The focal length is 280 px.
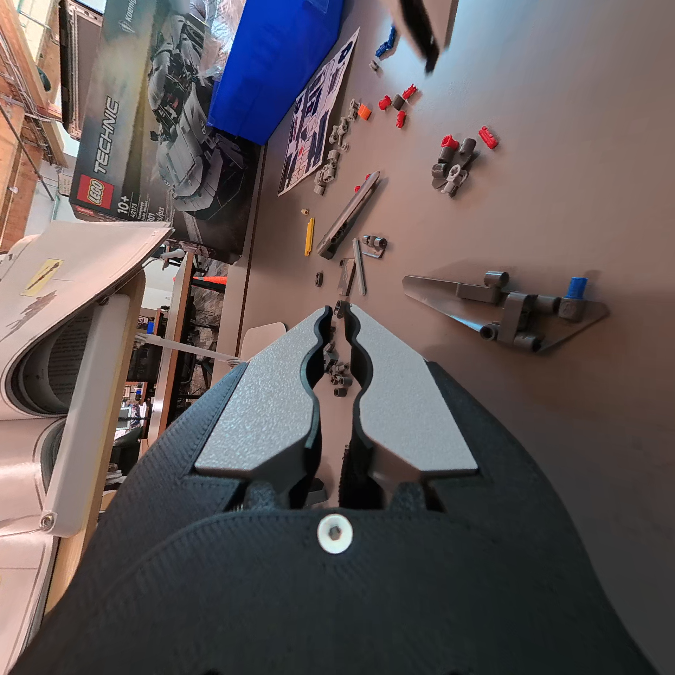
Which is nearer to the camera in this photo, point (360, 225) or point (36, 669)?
point (36, 669)

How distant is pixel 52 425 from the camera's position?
23.8cm

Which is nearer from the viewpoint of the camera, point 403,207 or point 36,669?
point 36,669

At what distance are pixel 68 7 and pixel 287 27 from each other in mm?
623

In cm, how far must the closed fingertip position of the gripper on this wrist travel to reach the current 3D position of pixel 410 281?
6.4

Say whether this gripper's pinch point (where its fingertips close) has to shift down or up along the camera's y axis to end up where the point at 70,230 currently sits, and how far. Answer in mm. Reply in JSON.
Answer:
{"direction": "up", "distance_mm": 115}

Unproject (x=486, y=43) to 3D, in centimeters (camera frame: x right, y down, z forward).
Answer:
(8.9, -17.6, 16.9)

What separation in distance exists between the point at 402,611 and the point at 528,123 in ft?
0.648

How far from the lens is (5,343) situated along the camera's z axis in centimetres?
23.6

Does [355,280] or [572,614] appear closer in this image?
[572,614]

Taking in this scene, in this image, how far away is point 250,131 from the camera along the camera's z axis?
1.709 ft

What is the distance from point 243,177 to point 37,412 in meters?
0.507

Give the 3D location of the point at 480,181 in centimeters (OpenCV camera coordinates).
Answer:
(8.0, -8.8, 15.9)

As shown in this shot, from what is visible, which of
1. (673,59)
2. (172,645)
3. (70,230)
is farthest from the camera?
(70,230)

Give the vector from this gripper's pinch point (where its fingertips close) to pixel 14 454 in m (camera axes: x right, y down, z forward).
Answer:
(-0.265, 0.112, 0.080)

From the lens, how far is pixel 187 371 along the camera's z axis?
3.365 metres

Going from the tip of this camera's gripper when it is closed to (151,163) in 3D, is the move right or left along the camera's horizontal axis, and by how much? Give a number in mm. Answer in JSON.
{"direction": "left", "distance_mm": 314}

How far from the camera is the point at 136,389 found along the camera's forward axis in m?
3.707

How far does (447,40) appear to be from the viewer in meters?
0.137

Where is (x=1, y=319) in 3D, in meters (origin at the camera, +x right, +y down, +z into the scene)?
(-0.341, -0.019, 0.288)

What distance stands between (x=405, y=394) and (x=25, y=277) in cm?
45.3

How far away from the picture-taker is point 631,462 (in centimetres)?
9.6

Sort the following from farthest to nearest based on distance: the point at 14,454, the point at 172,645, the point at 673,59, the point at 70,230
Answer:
1. the point at 70,230
2. the point at 14,454
3. the point at 673,59
4. the point at 172,645

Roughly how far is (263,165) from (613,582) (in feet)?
2.148

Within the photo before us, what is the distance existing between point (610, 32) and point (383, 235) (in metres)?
0.137

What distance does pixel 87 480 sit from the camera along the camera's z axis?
0.240m

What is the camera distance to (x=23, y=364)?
0.219 meters
